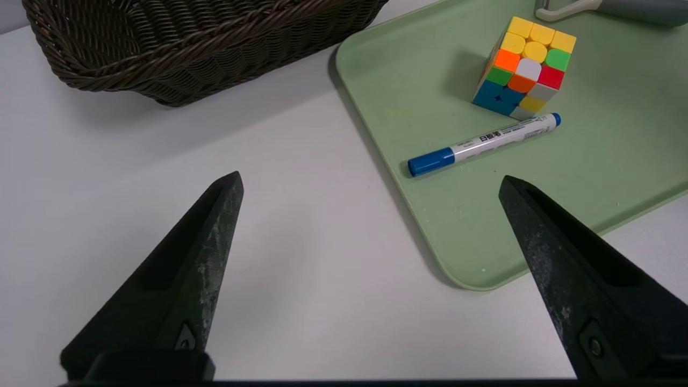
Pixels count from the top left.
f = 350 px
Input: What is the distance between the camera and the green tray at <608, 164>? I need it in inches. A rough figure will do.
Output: About 12 inches
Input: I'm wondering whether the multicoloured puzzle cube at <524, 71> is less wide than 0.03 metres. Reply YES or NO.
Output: NO
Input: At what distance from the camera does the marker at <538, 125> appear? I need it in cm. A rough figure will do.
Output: About 30 centimetres
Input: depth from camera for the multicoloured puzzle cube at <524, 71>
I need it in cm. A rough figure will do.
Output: About 27 centimetres
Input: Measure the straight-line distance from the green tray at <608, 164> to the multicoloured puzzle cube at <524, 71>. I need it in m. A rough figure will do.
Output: About 0.12 metres
